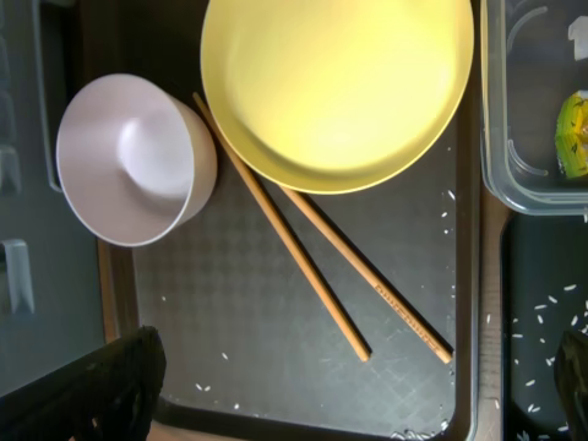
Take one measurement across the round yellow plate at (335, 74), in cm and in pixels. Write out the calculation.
Real size ≈ 17.6 cm
Opposite edges: (207, 96), (461, 96)
Size in pixels = 461 - 207 = 254 px
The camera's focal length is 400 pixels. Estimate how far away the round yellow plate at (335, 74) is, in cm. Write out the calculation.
Distance from the camera = focal length × real size / size in pixels = 400 × 17.6 / 254 = 27.7 cm
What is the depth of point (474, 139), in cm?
25.9
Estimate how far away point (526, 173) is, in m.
0.249
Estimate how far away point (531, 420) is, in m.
0.272
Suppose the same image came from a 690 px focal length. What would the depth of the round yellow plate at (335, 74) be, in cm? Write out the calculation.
Distance from the camera = focal length × real size / size in pixels = 690 × 17.6 / 254 = 47.8 cm
